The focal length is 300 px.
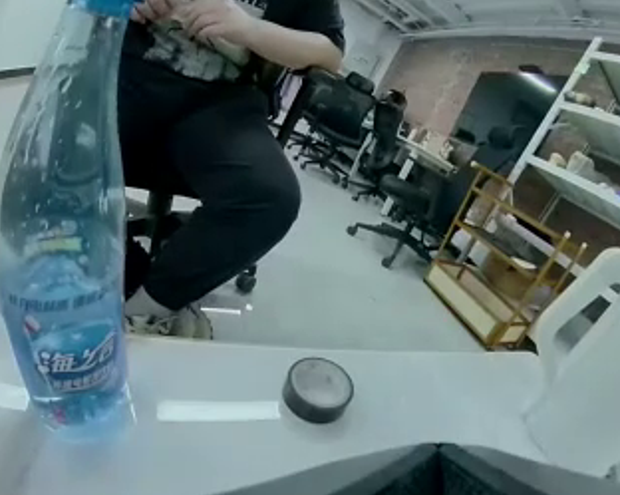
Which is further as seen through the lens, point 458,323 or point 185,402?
point 458,323

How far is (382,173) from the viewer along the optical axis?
2928mm

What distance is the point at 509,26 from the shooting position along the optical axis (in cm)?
259.1

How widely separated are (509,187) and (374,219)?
124.1cm

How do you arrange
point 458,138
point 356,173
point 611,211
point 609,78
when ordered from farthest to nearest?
point 356,173
point 458,138
point 609,78
point 611,211

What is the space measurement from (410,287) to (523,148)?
4.453 feet

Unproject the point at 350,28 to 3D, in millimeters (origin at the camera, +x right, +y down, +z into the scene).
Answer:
(375, -3484, 4485)

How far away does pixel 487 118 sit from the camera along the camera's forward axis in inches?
86.58

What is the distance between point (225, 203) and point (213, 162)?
91 mm

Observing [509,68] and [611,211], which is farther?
[509,68]

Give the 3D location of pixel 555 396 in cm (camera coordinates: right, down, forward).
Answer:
(26.5, 16.8, 23.2)

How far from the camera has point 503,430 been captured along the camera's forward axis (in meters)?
0.247

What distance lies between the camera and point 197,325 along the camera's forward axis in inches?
29.98

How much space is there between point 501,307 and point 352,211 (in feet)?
4.931

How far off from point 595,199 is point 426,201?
3.286 feet

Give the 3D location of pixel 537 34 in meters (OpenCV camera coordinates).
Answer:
(2.071, -2.402, 2.287)

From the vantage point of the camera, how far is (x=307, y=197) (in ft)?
8.039

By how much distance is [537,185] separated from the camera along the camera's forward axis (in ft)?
6.523

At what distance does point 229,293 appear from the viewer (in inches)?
42.77

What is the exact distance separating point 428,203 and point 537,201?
3.781 feet

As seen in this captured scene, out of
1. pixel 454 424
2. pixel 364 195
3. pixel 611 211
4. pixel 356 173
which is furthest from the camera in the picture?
pixel 356 173

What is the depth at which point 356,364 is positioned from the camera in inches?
11.72

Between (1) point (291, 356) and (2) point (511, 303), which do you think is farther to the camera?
(2) point (511, 303)
